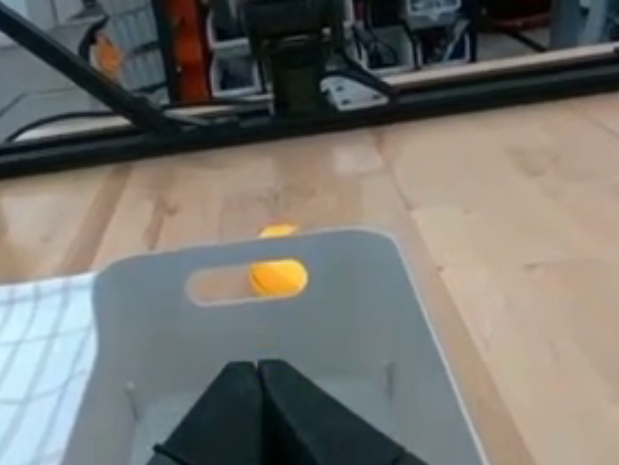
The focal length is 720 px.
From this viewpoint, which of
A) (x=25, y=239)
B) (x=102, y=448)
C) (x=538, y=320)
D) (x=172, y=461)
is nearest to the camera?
(x=172, y=461)

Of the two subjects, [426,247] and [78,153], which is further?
[78,153]

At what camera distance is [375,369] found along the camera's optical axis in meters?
0.348

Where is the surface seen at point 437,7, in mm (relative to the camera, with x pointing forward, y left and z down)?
(2210, -356, -648)

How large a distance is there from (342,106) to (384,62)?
5.530 feet

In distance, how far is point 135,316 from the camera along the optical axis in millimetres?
337

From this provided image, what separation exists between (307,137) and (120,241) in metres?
0.241

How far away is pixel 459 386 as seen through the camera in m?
0.349

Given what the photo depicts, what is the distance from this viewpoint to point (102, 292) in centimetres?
32.3

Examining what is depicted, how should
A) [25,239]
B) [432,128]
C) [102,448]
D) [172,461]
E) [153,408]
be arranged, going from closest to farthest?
1. [172,461]
2. [102,448]
3. [153,408]
4. [25,239]
5. [432,128]

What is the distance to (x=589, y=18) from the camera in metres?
2.169

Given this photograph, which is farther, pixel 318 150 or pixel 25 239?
pixel 318 150

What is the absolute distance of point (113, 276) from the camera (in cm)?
32.9

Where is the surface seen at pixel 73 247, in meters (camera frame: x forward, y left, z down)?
(0.533, 0.182, 0.012)

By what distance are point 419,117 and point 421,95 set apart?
1.03 inches

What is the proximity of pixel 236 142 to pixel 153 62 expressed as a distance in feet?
6.569

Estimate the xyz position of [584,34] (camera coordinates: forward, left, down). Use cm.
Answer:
(217.4, -74.4, -54.4)

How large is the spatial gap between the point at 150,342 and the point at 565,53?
0.624 m

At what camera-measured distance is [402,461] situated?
73mm

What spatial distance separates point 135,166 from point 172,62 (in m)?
1.860

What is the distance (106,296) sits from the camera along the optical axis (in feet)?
1.065

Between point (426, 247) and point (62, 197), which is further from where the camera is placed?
point (62, 197)

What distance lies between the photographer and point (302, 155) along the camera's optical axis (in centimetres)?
66.4
